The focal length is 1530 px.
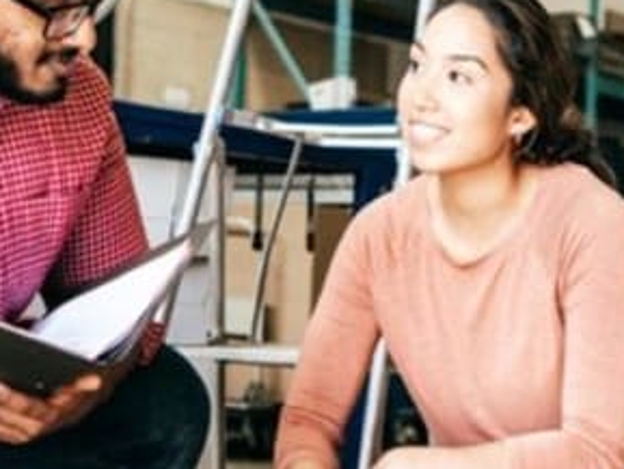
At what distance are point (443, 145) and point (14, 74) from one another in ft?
1.60

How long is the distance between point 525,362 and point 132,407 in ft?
1.60

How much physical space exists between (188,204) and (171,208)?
643 millimetres

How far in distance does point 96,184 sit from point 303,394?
0.39 m

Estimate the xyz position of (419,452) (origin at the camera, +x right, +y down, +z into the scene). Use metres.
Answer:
(0.12, 0.24, 1.67)

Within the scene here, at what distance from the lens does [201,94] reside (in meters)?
6.31

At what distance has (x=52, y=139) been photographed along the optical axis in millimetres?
1851

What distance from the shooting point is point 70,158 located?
6.13 feet

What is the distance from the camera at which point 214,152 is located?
97.3 inches

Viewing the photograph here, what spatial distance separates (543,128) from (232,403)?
3890 mm

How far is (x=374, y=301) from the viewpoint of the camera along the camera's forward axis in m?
1.85

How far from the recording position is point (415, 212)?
1.85 metres

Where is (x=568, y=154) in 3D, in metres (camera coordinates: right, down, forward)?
(0.31, -0.10, 1.85)

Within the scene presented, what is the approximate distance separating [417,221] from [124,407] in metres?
0.42

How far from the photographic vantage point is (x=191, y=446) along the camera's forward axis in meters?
1.91

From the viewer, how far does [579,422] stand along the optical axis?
161 cm

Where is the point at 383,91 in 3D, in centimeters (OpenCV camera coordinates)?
(34, -69, 736)

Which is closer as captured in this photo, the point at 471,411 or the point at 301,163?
the point at 471,411

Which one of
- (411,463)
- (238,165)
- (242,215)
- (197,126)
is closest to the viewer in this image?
(411,463)

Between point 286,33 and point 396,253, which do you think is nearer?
point 396,253

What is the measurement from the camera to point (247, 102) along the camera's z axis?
6623 millimetres

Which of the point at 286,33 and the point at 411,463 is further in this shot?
the point at 286,33

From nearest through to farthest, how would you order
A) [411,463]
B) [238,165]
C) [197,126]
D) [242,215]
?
[411,463] → [197,126] → [238,165] → [242,215]
